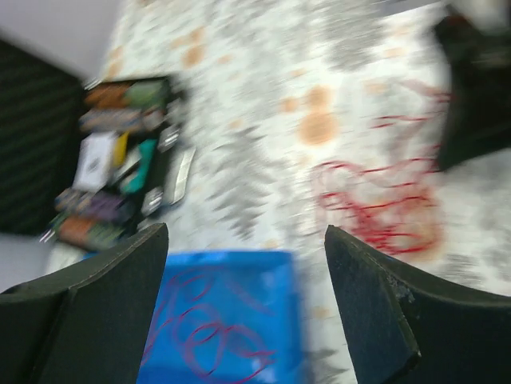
Q1. How far to the side of the end effector does the blue tray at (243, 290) lie in millimetres?
A1. left: 5

Q2. How far should I advance the hand so its fingertips are level with the blue tray in millimetres? Digits only.
A2. 73

